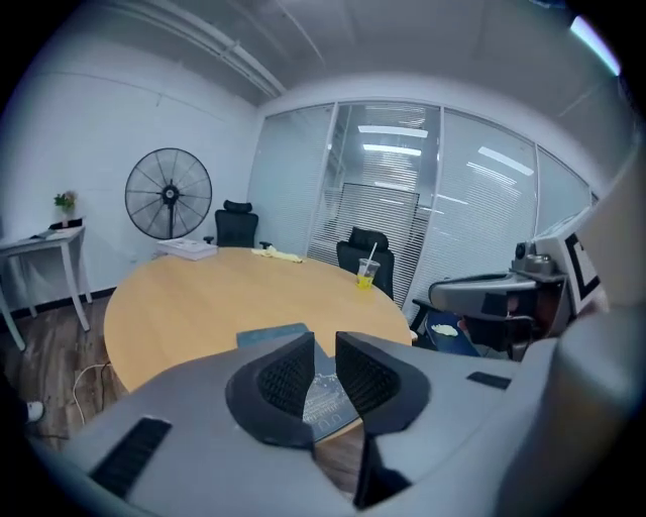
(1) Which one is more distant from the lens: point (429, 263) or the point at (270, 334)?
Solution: point (429, 263)
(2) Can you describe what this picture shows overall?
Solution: A wide-angle view past a gripper's dark fingers shows a room with a light wooden table, black office chairs, a large fan by a white wall, and glass partitions with blinds.
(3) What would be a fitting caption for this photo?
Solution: A robot gripper reaches toward a round wooden table in a glass-walled office.
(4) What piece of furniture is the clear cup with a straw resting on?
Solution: The round wooden table
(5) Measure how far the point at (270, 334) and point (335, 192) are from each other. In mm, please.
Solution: 1445
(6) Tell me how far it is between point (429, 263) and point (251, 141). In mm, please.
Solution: 2605
